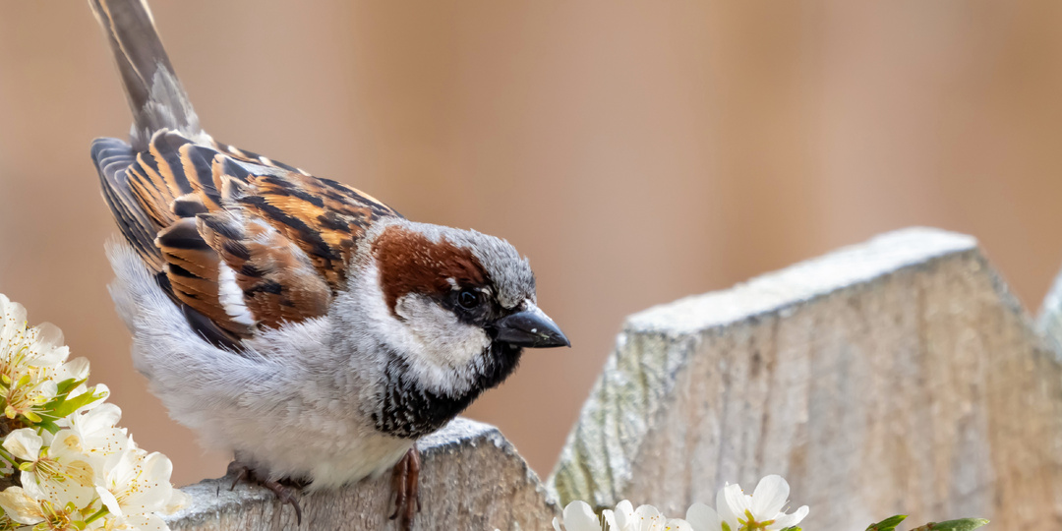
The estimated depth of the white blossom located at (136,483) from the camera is 232 millimeters.
